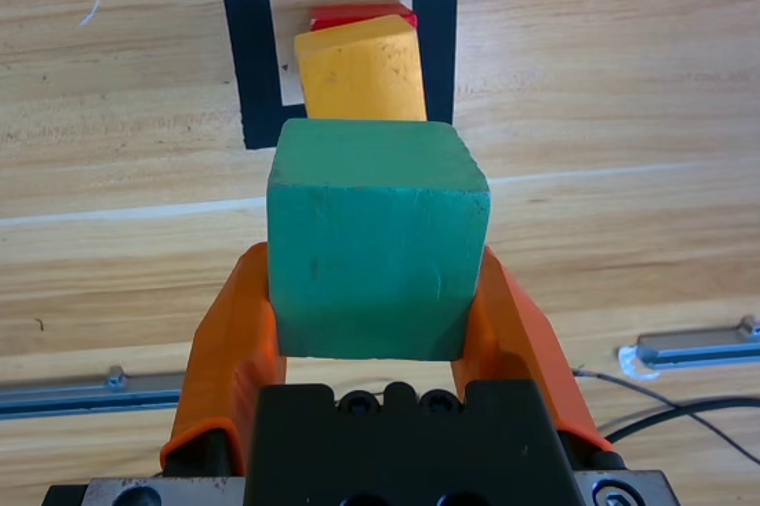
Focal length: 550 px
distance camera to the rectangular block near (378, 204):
9.7 centimetres
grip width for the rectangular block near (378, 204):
4.0 centimetres
